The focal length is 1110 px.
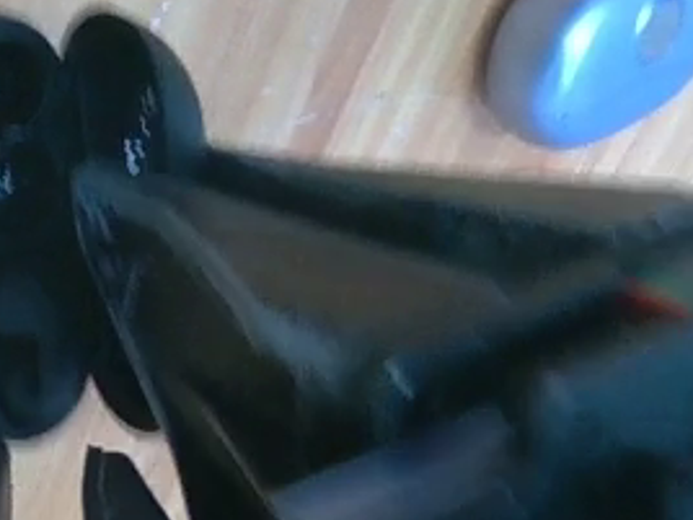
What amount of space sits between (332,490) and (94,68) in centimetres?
9.4

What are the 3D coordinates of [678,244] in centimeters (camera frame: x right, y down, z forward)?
(3.2, -0.1, 12.1)

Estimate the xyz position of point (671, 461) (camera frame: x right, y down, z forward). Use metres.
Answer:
(0.025, 0.016, 0.097)

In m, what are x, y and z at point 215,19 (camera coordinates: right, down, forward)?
(-0.027, -0.048, 0.225)

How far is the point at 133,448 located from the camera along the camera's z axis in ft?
0.91

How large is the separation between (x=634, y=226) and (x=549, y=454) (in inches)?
1.61

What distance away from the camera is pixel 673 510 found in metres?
0.09

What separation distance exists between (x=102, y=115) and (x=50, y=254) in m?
0.02

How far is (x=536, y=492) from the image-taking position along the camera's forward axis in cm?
8.9

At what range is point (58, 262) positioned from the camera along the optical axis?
0.16 metres

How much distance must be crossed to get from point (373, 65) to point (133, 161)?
0.371 feet

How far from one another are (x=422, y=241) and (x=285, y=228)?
0.02 m

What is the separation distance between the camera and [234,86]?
0.24 meters

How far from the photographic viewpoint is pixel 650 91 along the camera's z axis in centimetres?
29.9

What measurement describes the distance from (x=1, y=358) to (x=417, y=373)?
0.09 metres

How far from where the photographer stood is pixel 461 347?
97 mm

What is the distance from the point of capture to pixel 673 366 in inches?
3.86

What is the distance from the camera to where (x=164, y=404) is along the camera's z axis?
0.15m
